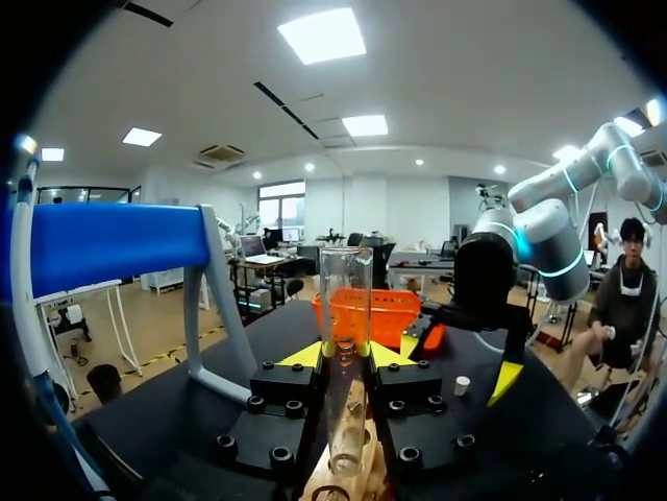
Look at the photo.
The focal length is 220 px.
How far into the scene is the spot at (x=362, y=176), counting from the camera? Answer in m. A rough figure will do. Leave out the unit.
Answer: 5.0
Work out how far the spot at (x=490, y=216) is from the spot at (x=404, y=323). Answer in m. A rough figure will do. Leave out the unit.
Answer: 0.3
Check the photo: how much farther is the spot at (x=330, y=73) than the spot at (x=404, y=323)? Answer in m. A rough figure will do. Leave out the unit.
Answer: 1.2
am i right that the spot at (x=490, y=216) is further from camera than the spot at (x=464, y=207)
Write 1 for yes and 0 for no.
Answer: 0
What's the depth to the spot at (x=240, y=370)? Answer in m. A rough figure will do. Leave out the unit.
Answer: 0.3
